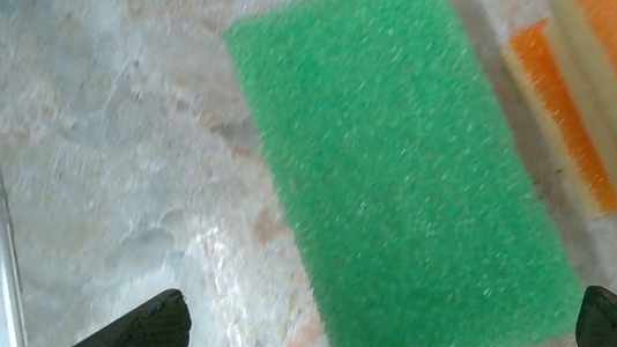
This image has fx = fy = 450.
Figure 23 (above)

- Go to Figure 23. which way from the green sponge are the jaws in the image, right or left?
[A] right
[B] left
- B
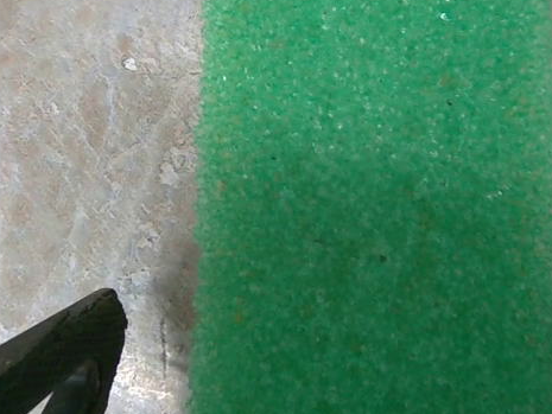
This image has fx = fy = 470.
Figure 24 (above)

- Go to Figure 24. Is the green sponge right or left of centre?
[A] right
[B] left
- A
